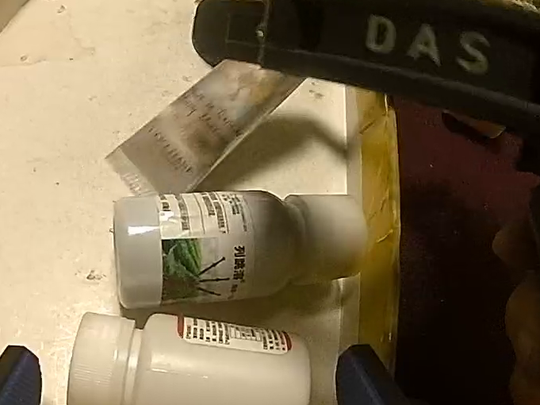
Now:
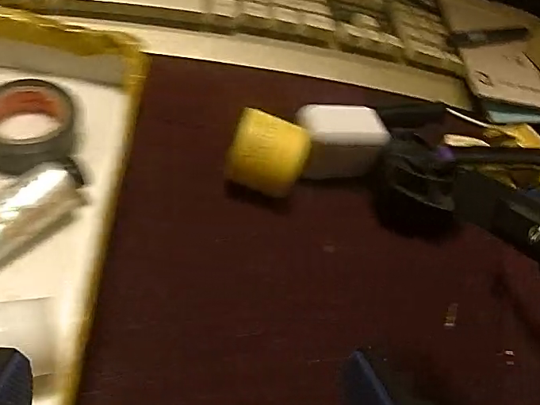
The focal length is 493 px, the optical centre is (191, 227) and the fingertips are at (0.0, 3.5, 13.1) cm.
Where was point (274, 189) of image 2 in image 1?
[495, 126]
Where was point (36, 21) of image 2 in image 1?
out of view
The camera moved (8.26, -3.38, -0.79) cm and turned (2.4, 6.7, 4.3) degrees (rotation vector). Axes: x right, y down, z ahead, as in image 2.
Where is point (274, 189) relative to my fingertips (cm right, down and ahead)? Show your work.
In image 1: (495, 126)
Lens distortion: too large to triangulate
Depth by eye ≈ 24.0 cm
Right of the camera = (x − centre x) × depth / focal length = (274 − 191) × 24.0 / 493 = 4.0 cm
Down from the camera = (y − centre y) × depth / focal length = (189 − 227) × 24.0 / 493 = -1.8 cm
Offset = (right, down, depth) − fingertips = (4.0, -1.8, 24.0) − (0.0, 3.5, 13.1) = (4.0, -5.3, 10.9) cm
Would the fingertips close on that exact spot? no
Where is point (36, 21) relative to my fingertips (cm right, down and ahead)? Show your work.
In image 1: out of view, so can't triangulate
Depth by eye ≈ 25.6 cm
Right of the camera ≈ -9.0 cm
Down from the camera ≈ -11.8 cm
Offset = (right, down, depth) − fingertips = (-9.0, -11.8, 25.6) − (0.0, 3.5, 13.1) = (-9.0, -15.3, 12.5) cm
Would the fingertips close on that exact spot? no
